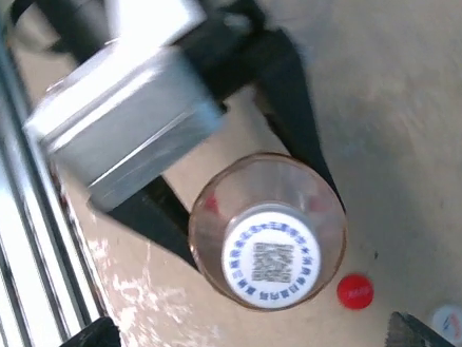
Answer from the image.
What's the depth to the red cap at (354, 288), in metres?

~0.353 metres

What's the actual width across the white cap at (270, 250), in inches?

~1.1 inches

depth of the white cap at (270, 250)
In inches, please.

~4.7 inches

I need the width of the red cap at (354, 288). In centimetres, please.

~3.0 centimetres

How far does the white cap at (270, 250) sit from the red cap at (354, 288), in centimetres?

~25.6 centimetres

